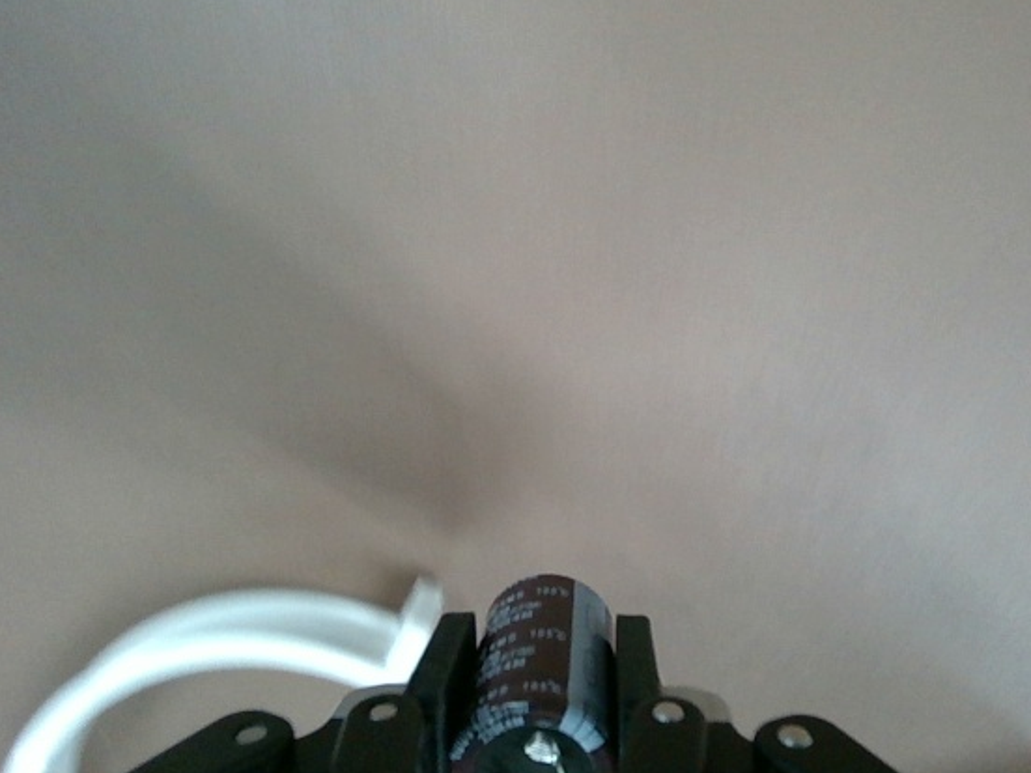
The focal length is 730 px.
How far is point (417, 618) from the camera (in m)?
0.213
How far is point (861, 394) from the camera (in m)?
0.219
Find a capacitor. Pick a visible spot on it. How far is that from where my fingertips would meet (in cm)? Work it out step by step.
Where the fingertips would meet: at (543, 683), depth ~ 16.4 cm
Capacitor: at (531, 757), depth ~ 12.6 cm
Forward = object depth - fingertip depth = 12.6 - 16.4 = -3.8 cm
Right of the fingertips ~ 0.0 cm
Down from the fingertips ~ -0.2 cm
Distance = sqrt(forward**2 + right**2 + down**2) = sqrt((-3.8)**2 + 0.0**2 + (-0.2)**2) = 3.8 cm
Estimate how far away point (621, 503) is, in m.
0.223
